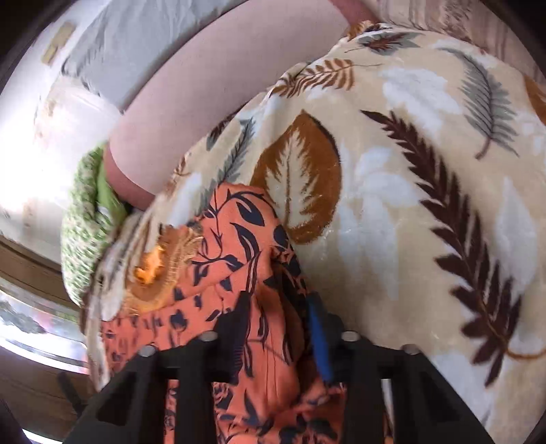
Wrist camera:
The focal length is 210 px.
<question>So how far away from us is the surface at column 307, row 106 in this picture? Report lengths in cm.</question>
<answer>The depth is 21.9 cm.</answer>
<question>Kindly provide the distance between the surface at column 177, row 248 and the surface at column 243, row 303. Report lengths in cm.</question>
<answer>Somewhere around 17.9 cm.</answer>
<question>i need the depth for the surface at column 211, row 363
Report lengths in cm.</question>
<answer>Approximately 6.9 cm.</answer>
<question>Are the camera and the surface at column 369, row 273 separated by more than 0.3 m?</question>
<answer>nope</answer>
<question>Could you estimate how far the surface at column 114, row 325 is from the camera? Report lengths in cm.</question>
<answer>Estimated at 28.8 cm.</answer>
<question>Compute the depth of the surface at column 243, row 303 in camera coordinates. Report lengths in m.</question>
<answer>I'd estimate 0.103 m.</answer>
